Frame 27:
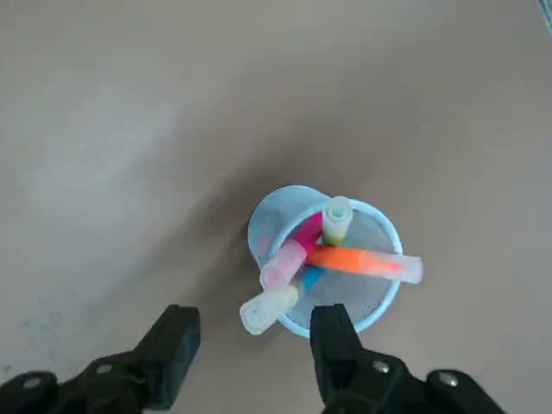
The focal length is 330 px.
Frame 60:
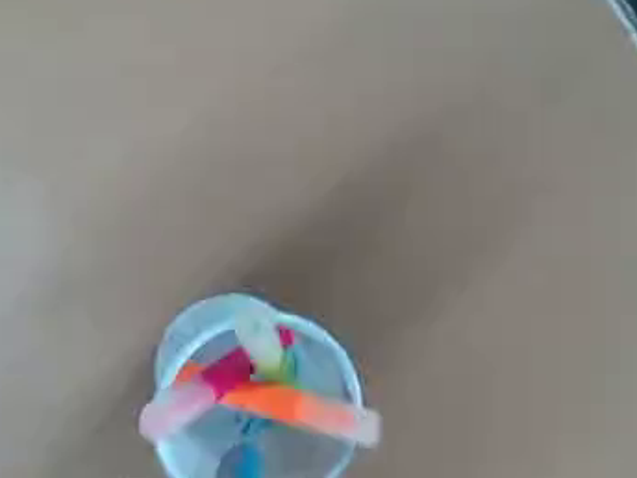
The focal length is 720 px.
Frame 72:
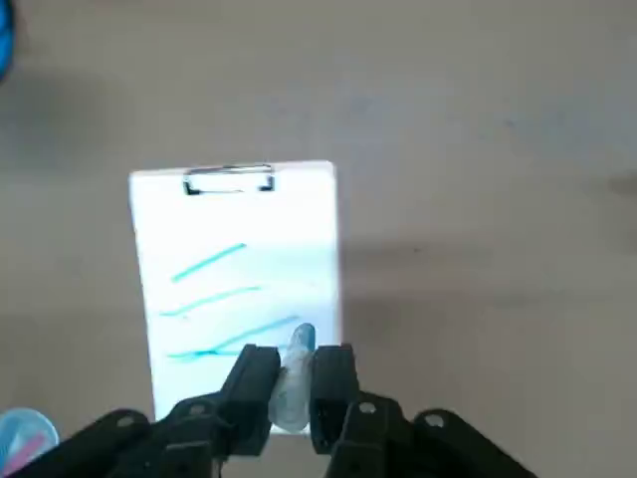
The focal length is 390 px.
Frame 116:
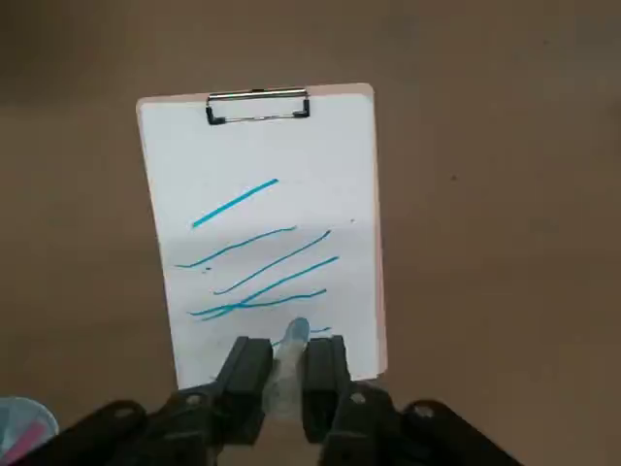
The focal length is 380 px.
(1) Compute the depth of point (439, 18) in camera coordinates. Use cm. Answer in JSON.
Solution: {"result_cm": 36.1}
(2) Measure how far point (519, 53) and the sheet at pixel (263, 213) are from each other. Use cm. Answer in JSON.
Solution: {"result_cm": 30.6}
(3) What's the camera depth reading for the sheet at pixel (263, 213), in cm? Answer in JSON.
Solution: {"result_cm": 37.0}
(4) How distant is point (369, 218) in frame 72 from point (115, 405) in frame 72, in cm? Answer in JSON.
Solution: {"result_cm": 37.4}
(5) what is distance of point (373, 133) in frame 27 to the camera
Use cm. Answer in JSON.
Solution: {"result_cm": 29.0}
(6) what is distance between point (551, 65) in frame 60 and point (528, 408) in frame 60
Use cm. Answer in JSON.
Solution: {"result_cm": 20.2}
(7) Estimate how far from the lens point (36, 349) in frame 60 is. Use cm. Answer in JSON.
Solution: {"result_cm": 36.0}
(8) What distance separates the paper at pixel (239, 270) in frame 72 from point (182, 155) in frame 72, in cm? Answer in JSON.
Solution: {"result_cm": 13.7}
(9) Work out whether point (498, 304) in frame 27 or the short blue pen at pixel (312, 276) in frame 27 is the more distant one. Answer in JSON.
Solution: {"result": "point (498, 304) in frame 27"}
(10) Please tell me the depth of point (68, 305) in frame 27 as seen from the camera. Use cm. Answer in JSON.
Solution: {"result_cm": 25.8}
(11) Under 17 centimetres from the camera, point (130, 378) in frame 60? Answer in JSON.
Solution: {"result": false}
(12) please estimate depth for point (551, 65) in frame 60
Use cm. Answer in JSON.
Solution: {"result_cm": 42.9}
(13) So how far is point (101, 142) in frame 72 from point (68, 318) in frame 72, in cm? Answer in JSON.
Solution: {"result_cm": 20.8}
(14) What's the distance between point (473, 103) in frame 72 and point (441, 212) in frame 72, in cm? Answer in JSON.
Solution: {"result_cm": 11.6}
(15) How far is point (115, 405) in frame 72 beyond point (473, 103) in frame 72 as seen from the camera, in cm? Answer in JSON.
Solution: {"result_cm": 6.5}
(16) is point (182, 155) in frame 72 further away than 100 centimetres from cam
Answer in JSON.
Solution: {"result": false}
